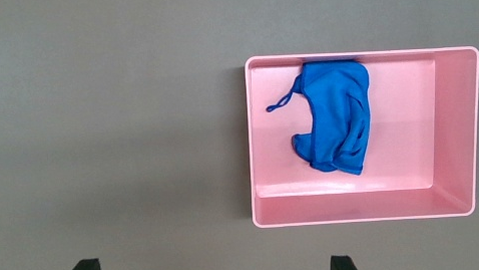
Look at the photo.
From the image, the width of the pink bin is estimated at thirty-four centimetres.
